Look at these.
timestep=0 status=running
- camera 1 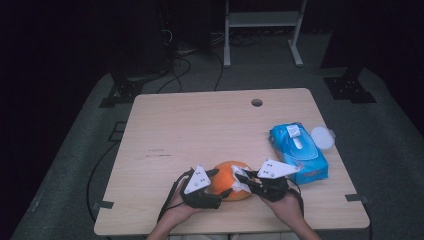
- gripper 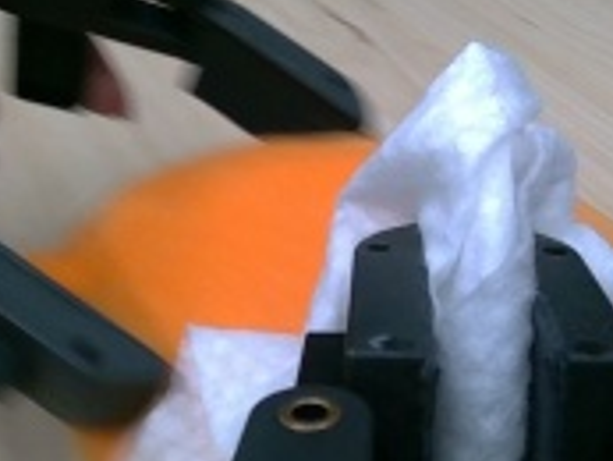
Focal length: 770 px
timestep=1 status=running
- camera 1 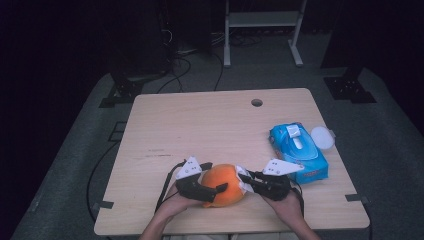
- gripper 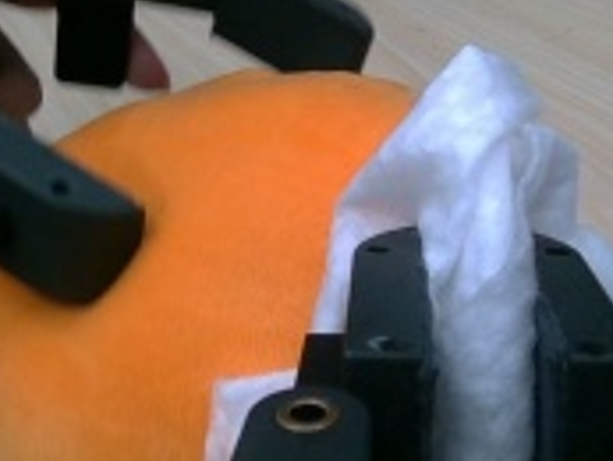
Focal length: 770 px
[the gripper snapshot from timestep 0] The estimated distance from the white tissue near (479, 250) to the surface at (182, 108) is 27.0 centimetres.
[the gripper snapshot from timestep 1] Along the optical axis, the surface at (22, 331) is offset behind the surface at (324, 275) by 2.9 centimetres.
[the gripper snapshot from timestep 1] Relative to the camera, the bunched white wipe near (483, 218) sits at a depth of 8.6 centimetres.
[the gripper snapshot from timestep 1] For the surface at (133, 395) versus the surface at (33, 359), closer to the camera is the surface at (133, 395).
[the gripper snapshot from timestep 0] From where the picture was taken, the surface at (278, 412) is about 6.7 centimetres away.
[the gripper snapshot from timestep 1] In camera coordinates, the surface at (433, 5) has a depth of 38.3 centimetres.
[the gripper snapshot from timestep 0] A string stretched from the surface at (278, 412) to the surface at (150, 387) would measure 5.2 centimetres.
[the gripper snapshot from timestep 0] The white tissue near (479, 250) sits 8.3 centimetres from the camera.
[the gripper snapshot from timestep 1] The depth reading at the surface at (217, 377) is 9.5 centimetres.
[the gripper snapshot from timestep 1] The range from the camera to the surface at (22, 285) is 13.2 centimetres.
